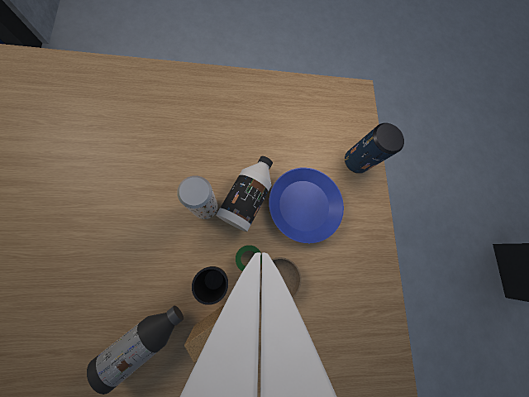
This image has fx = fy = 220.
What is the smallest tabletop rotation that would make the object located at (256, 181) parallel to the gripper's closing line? 64 deg
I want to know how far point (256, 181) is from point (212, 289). 22.6 cm
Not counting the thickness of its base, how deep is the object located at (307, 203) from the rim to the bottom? 1.7 cm
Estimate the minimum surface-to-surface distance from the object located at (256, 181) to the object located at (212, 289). 8.1 cm
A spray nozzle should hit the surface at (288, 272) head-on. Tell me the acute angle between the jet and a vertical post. 0 deg
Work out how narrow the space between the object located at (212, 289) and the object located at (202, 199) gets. 9.2 cm
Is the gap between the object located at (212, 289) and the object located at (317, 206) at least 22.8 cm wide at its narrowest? no
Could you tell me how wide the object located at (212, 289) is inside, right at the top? 5.2 cm
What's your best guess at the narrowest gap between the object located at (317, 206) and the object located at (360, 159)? 6.3 cm
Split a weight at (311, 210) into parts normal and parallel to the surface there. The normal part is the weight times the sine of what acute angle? 90 deg
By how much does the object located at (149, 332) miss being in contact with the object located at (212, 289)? 4.9 cm
